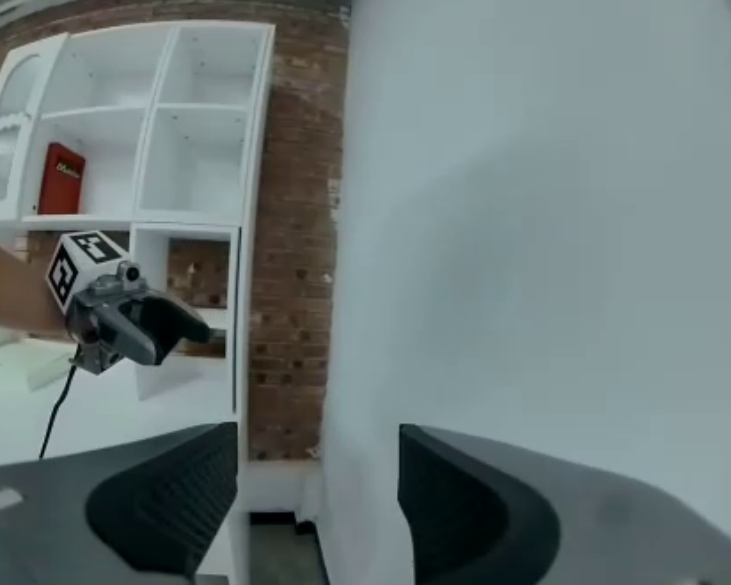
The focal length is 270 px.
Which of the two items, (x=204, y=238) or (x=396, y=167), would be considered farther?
(x=204, y=238)

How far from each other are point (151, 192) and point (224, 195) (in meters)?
0.261

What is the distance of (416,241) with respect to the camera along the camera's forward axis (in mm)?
480

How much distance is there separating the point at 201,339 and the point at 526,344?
0.364 metres

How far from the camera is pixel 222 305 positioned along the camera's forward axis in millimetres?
886

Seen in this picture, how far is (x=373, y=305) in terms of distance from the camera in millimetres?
654

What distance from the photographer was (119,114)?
0.478 metres

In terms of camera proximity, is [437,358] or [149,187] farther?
[149,187]

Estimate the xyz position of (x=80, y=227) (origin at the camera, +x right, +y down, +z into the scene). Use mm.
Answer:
(-767, -187, 478)

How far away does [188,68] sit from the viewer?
618 mm

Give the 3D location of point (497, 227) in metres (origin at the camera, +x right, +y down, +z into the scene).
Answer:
(0.157, -0.076, 0.305)

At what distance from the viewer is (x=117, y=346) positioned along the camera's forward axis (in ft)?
0.602

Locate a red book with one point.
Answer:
(61, 179)

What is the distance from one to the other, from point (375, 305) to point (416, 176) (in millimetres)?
303

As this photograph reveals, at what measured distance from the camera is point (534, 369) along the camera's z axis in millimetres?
245

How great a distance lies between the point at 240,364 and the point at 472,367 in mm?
562

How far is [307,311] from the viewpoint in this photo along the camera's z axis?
0.998 meters

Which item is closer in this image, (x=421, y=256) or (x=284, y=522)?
(x=421, y=256)
